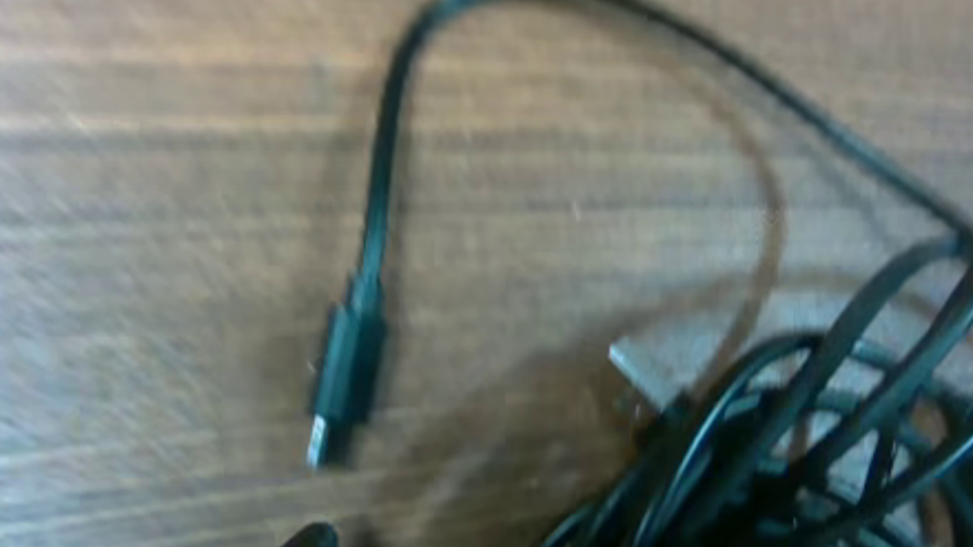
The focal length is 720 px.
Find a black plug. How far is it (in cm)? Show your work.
Position in the image: (351, 364)
Opposite edges: (327, 464), (368, 280)
Size in pixels = √((368 − 327)² + (464 − 280)²) = 189 px
Physical size ≈ 2.8 cm
Depth = focal length × physical size ÷ size in pixels = 720 × 2.8 ÷ 189 = 10.7 cm
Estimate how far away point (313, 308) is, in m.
0.110
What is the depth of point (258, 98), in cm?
11.3
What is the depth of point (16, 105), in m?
0.101
